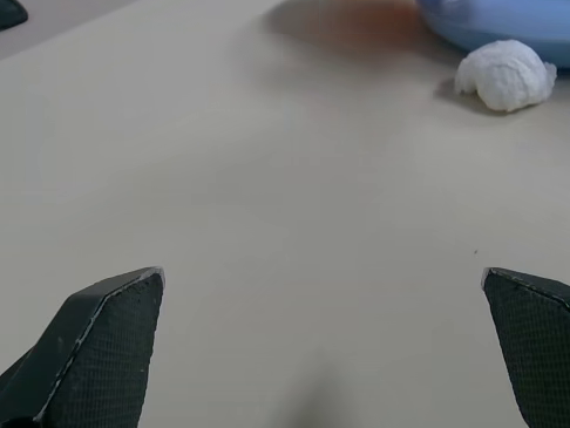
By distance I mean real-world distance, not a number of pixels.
Please compute the straight-line distance between the spot at pixel x=112, y=331 and the spot at pixel x=443, y=79. Roughly is fine. Spell it out.
Answer:
twenty-nine centimetres
Does the spot at pixel x=302, y=422 lie farther from the camera than the spot at pixel x=522, y=81? (Y/N)
Answer:
N
How far does the spot at pixel x=459, y=122 lie from the point of view of this shot? Roughly is fine. Spell it out.
Answer:
twenty-six centimetres
The spot at pixel x=522, y=81 is how far from the spot at pixel x=67, y=412? Roughly is fine. Spell it out.
Answer:
twenty-eight centimetres
